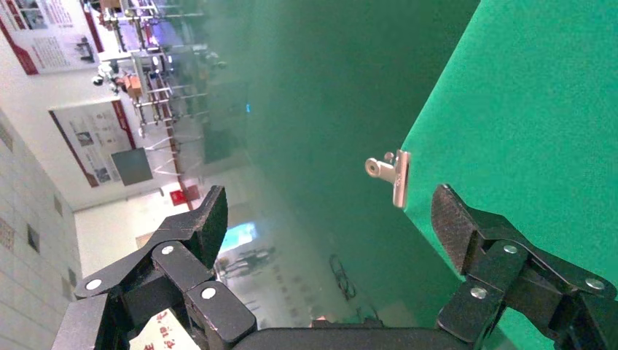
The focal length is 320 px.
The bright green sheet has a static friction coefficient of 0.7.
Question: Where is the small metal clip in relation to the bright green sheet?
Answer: On the sheet's edge

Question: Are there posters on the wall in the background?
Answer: Yes, there are posters on the wall.

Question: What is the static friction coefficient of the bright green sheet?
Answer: Its static friction coefficient is 0.7.

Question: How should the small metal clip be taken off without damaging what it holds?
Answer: Squeeze it open fully before lifting it away, rather than pulling it off.

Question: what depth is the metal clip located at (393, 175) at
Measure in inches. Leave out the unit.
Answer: 15.7

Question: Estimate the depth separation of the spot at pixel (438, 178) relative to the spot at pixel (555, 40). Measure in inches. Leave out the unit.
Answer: 5.1

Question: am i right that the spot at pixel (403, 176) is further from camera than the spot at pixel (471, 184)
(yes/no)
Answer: yes

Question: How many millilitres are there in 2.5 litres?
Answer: There are 2500 millilitres in 2.5 litres.

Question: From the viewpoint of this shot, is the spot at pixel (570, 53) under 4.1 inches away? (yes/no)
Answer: no

